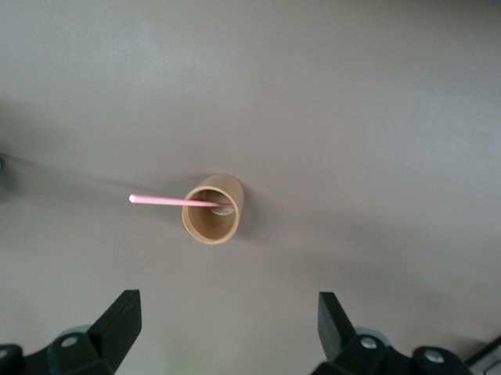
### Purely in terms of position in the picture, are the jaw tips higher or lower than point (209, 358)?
higher

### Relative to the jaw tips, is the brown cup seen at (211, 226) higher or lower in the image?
higher

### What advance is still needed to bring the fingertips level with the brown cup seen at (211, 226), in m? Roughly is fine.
about 0.31 m

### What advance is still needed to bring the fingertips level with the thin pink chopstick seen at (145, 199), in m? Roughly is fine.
about 0.18 m

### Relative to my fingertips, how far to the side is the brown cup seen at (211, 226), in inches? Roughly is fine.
2 in left

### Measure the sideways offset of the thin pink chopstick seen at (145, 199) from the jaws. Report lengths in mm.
108 mm left

